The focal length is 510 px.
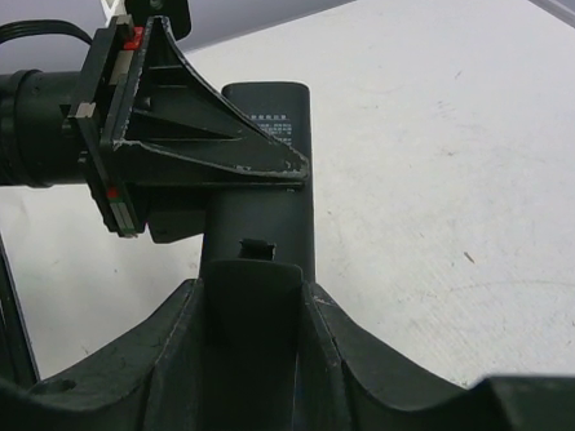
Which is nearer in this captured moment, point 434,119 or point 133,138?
point 133,138

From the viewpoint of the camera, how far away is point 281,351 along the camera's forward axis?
14.4cm

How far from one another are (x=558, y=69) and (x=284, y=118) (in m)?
0.49

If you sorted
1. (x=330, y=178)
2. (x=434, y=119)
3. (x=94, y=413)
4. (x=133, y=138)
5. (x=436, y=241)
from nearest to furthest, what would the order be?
1. (x=94, y=413)
2. (x=133, y=138)
3. (x=436, y=241)
4. (x=330, y=178)
5. (x=434, y=119)

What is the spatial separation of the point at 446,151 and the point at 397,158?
0.167 feet

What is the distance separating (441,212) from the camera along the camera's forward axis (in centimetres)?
46.6

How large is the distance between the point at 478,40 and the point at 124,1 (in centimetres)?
50.4

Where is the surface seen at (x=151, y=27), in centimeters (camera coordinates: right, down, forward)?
(-7.1, -9.7, 26.3)

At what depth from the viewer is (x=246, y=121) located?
0.23 meters

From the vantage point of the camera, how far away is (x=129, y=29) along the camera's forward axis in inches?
10.15

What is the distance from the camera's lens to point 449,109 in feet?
1.83

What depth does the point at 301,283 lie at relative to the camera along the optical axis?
0.469 ft

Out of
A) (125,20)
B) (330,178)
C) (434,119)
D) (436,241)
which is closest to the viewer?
(125,20)

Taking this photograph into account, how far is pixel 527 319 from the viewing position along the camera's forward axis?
1.307 ft

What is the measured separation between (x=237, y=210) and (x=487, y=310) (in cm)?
27.1

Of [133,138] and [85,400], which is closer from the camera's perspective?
[85,400]

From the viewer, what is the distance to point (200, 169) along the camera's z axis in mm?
212

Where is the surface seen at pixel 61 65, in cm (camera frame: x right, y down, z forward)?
(-27.3, -18.2, 60.3)

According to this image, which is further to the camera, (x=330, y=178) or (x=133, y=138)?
(x=330, y=178)

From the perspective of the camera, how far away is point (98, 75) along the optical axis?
0.733ft

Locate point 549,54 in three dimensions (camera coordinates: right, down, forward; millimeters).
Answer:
(314, -192, 628)

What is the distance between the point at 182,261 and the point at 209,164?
0.23m

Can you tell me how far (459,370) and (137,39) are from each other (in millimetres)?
306
